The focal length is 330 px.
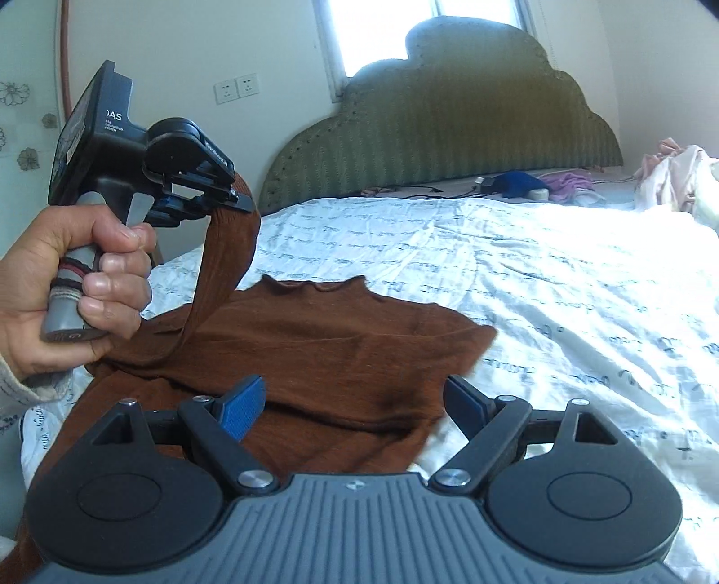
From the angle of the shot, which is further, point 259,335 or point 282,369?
point 259,335

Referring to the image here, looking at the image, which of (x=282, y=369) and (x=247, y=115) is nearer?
(x=282, y=369)

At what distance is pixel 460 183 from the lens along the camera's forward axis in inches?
50.63

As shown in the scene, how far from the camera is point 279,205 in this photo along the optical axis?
124.9 centimetres

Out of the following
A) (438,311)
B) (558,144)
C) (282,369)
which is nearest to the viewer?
(282,369)

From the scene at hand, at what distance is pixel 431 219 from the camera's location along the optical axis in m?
0.66

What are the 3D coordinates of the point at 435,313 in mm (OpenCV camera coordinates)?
(87, 14, 354)

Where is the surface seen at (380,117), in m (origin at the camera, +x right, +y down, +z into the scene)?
(0.103, -0.726, 1.192)

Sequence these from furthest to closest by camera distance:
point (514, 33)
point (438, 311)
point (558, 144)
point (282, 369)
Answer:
point (558, 144) → point (514, 33) → point (438, 311) → point (282, 369)

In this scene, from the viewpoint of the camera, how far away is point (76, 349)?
0.13m

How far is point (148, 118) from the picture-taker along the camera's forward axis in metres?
1.02

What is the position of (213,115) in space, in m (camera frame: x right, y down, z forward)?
(-0.552, -0.726, 1.089)

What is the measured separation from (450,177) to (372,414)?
1342 millimetres

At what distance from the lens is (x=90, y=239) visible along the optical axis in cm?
13.2

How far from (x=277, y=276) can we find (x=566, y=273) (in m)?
0.44

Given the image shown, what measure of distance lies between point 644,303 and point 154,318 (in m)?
0.67

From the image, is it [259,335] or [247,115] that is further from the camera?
[247,115]

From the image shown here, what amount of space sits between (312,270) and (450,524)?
0.52m

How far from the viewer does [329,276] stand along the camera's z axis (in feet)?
1.71

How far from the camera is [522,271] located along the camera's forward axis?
0.42 m

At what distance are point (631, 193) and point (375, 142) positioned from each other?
1.06 metres

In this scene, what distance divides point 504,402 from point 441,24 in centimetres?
160.5

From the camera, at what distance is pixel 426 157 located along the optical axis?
1298 mm
